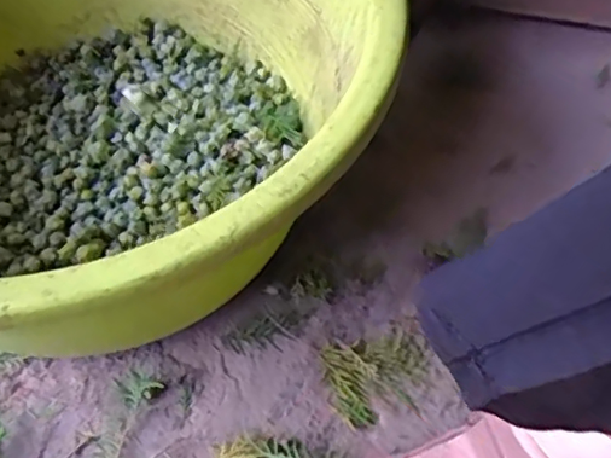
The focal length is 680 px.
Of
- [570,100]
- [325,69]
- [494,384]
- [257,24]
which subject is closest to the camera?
[494,384]

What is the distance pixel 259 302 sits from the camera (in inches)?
19.90

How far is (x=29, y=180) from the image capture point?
52.4 cm

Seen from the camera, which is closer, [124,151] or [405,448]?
[405,448]

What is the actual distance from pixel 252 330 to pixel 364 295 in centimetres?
8.7

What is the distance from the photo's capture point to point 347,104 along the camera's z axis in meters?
0.361

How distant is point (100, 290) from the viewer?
0.289 meters

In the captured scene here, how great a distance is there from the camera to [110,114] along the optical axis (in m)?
0.567

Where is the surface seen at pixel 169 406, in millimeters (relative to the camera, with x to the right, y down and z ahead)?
(-94, 121, 457)

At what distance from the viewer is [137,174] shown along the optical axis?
0.518 metres

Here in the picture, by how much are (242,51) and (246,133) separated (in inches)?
4.68

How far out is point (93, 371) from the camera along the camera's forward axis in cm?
47.1

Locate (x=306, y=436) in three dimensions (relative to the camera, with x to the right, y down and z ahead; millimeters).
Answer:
(-1, 136, 450)

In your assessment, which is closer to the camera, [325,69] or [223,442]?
[223,442]

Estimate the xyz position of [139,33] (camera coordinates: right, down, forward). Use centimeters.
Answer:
(-16.0, -18.8, 62.7)

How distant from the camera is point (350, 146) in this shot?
346 millimetres

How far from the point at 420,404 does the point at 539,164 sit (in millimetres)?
240

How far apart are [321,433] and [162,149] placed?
0.245 metres

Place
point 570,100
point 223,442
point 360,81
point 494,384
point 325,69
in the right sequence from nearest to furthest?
point 494,384
point 360,81
point 223,442
point 325,69
point 570,100

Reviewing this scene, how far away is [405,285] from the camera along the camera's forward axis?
0.521 meters

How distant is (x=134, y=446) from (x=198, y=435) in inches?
1.69

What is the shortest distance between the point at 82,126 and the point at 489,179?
34.3 cm

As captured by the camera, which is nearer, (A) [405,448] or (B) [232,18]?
(A) [405,448]
